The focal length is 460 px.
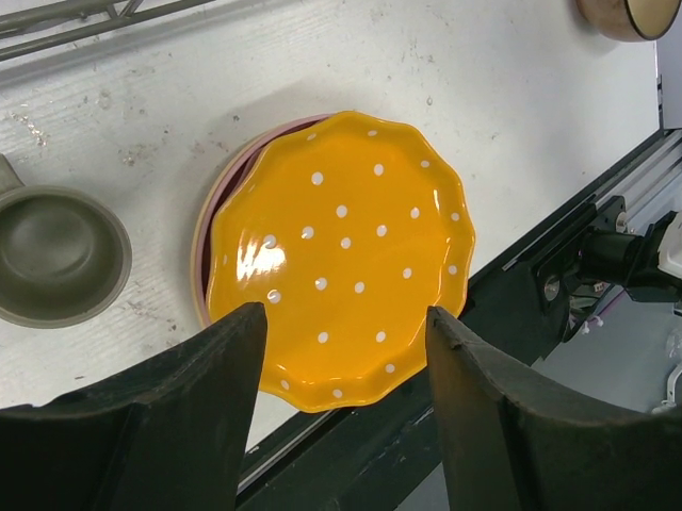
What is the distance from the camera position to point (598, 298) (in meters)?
0.577

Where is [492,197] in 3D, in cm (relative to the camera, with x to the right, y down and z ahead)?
(15.3, -5.8, 45.6)

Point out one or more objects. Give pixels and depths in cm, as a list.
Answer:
- orange-yellow dotted plate (338, 256): 30.7 cm
- pink plate (200, 229): 27.1 cm

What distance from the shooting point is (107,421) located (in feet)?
0.193

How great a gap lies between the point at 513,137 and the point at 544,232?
4.83 inches

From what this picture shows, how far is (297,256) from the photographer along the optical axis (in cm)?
29.3

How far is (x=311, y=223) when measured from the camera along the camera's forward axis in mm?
294

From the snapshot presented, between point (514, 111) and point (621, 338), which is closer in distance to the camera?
point (514, 111)

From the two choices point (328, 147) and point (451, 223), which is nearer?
point (328, 147)

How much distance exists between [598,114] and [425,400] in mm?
393

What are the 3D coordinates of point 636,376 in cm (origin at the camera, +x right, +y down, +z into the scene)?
(48.4, 19.7, 72.4)

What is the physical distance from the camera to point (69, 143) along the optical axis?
0.257 m

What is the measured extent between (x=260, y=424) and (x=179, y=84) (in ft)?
0.806

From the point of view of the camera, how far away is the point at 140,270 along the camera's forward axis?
0.288 meters

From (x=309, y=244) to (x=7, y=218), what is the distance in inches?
6.20

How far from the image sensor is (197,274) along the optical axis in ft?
0.896

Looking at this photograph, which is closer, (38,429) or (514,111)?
(38,429)

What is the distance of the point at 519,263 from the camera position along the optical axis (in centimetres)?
49.7
